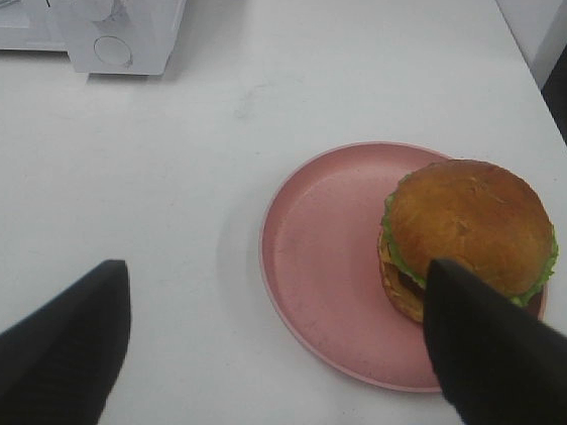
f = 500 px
1. Report the distance the burger located at [472, 213] lies ahead of the fingertips along the gripper's heading. [cm] Don't use digits.
sixteen centimetres
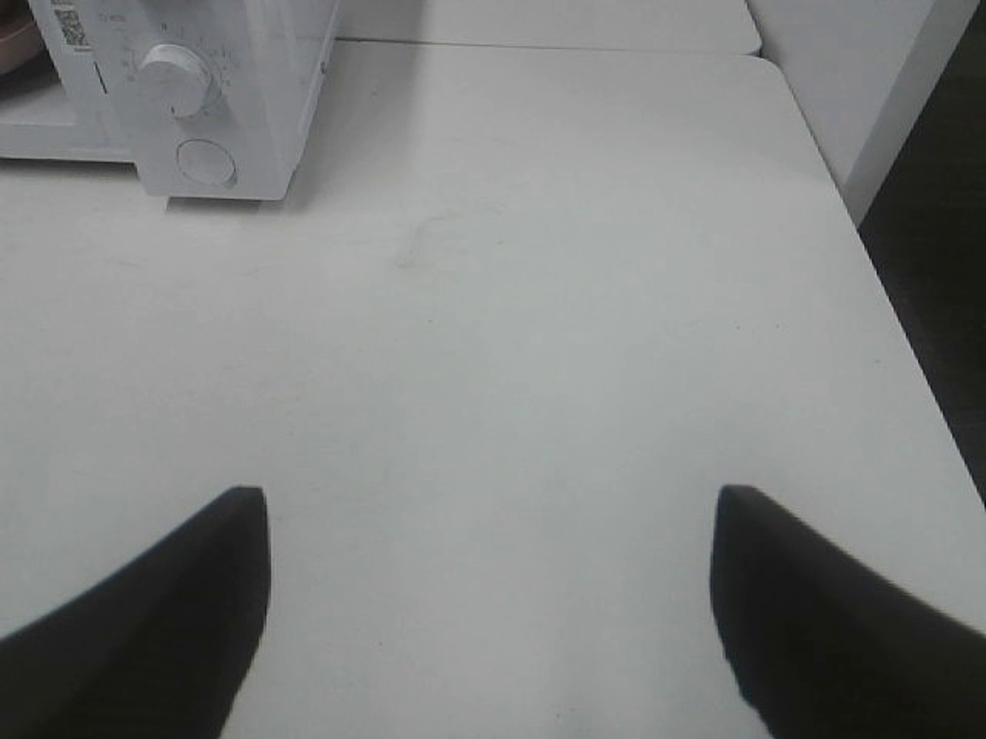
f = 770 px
2. Report the distance the round button located at [207, 162] lies ahead of the fingertips along the gripper's heading. [cm] Don't use digits.
forty centimetres
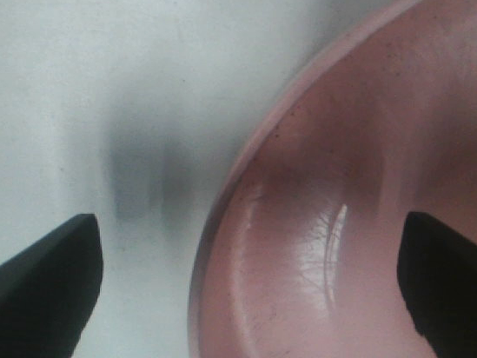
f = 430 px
3. Report the distance the pink plate located at [403, 119] lies ahead of the fingertips along the gripper's heading. [cm] Don't use digits.
two centimetres
